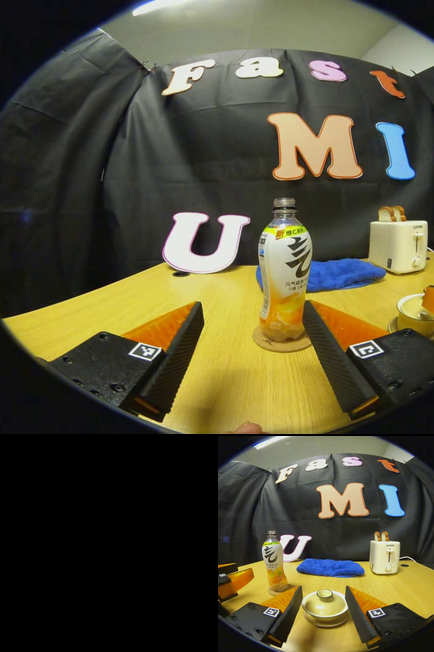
**At what distance from the camera does the round cork coaster at [280, 346] appear (cm)? Return JSON.**
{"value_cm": 17.3}

**For this image, is the camera closer to the spot at [402, 272] or not, when compared with the spot at [259, 118]? Return JSON.**
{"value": true}

**does the spot at [345, 246] sit further than 30 centimetres away from the lens
Return JSON.**
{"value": true}

**How far are the round cork coaster at [280, 346] and the spot at [205, 233] from each other (cm)? Return JSON.**
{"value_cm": 57.8}

**20 centimetres: is the spot at [386, 136] farther than that from the camera? Return JSON.**
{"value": true}

